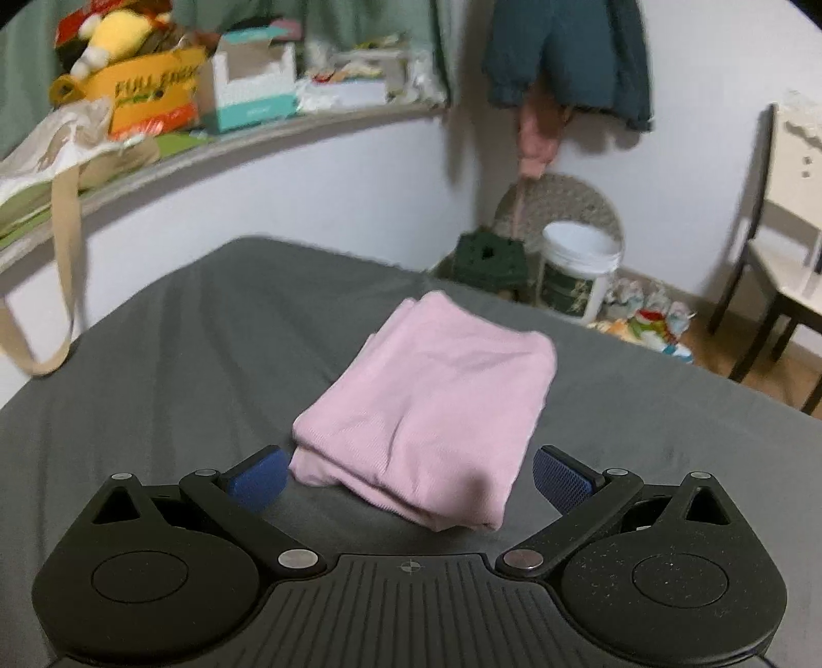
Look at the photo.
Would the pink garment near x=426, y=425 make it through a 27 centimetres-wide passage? Yes
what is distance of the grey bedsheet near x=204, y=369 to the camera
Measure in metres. Somewhere near 0.317 metres.
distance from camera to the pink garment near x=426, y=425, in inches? About 9.4 inches.
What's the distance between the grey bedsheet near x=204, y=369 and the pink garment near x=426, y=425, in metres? It comes to 0.211 metres.
